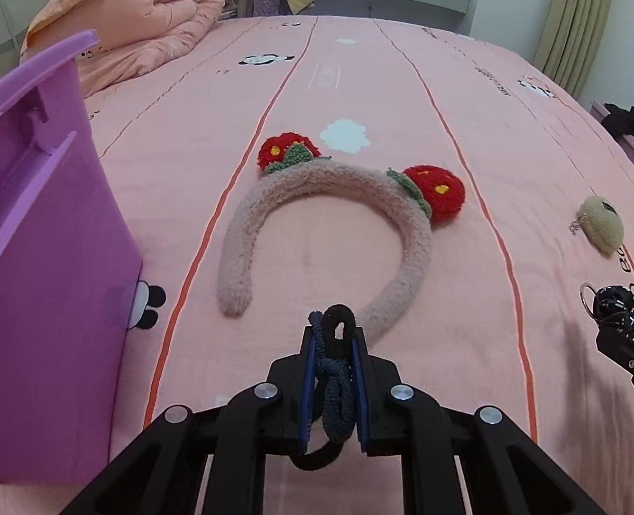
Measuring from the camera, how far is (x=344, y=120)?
0.347m

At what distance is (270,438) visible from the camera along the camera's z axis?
6.4cm

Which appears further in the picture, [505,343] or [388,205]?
[388,205]

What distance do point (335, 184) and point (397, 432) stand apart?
8.31 inches

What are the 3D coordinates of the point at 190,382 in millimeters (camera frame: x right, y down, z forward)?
(-80, 78, 159)

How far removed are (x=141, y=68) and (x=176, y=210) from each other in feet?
2.182

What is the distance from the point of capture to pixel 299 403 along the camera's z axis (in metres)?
0.075

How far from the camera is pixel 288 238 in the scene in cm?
22.7

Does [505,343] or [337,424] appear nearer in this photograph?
[337,424]

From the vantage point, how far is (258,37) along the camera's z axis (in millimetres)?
724

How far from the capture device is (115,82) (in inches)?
22.59

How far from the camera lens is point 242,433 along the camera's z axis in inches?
2.40

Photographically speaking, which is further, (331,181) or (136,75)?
(136,75)

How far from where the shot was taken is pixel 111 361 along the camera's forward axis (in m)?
0.152

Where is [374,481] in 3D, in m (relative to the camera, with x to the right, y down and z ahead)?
(0.030, 0.125, 0.125)

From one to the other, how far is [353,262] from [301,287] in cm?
4.3

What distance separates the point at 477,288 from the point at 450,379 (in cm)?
7.7
